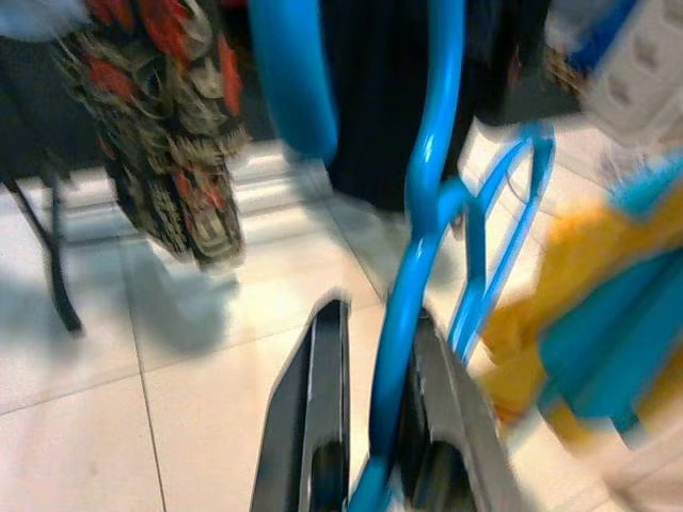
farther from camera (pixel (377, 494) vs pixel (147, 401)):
Pixel (147, 401).
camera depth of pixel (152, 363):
0.89 meters.
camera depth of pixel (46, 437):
0.78 meters.
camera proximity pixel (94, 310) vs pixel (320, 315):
Pixel (320, 315).
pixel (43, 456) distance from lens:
0.77 meters.
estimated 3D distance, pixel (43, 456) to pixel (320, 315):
0.92 meters.
